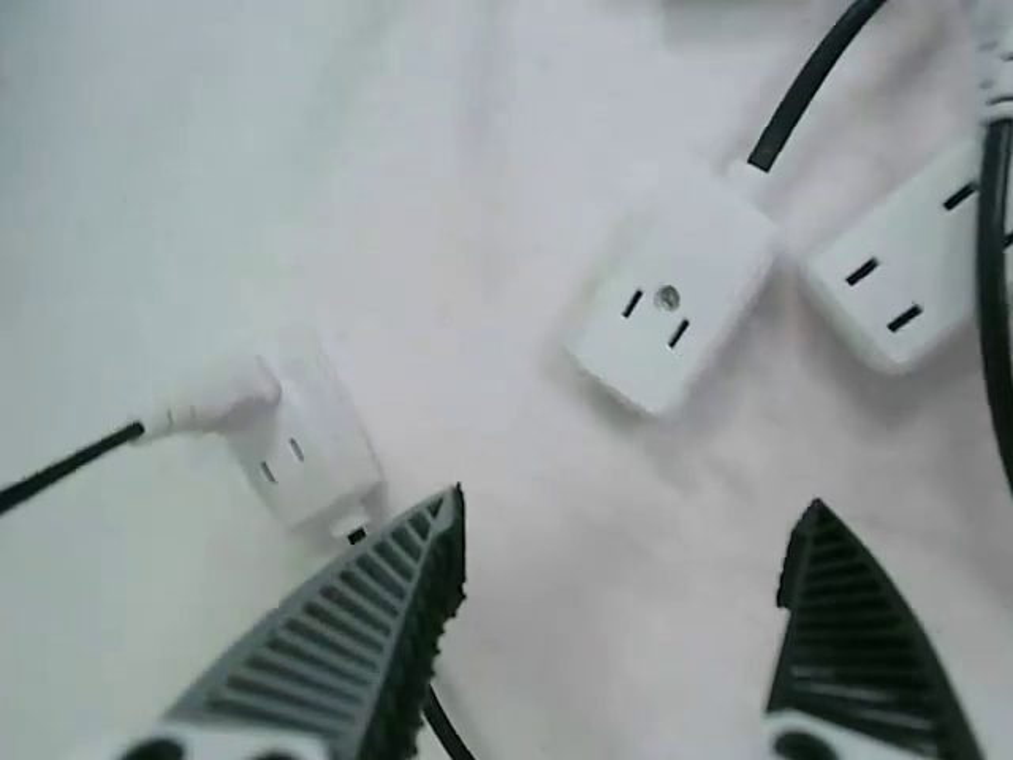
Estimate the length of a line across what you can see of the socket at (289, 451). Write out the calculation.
Physical span: about 3.4 cm
Endpoints: (247, 475), (357, 415)
Span in pixels = sqrt((357 - 247)^2 + (475 - 415)^2) = 125 px
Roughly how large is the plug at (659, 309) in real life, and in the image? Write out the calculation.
Physical span: about 5.1 cm
Endpoints: (606, 387), (740, 195)
Span in pixels = sqrt((740 - 606)^2 + (387 - 195)^2) = 234 px
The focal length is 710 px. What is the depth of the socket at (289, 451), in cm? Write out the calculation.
Distance from the camera = focal length * physical span / span in pixels = 710 * 3.4 / 125 = 19.3 cm
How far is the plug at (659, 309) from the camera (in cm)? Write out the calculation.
Distance from the camera = focal length * physical span / span in pixels = 710 * 5.1 / 234 = 15.5 cm
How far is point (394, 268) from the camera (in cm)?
20.3
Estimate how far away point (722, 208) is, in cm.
15.6
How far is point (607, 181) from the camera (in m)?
0.18
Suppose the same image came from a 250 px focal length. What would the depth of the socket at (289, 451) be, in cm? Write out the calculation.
Distance from the camera = focal length * physical span / span in pixels = 250 * 3.4 / 125 = 6.8 cm
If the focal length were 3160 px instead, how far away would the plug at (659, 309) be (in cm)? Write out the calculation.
Distance from the camera = focal length * physical span / span in pixels = 3160 * 5.1 / 234 = 68.9 cm
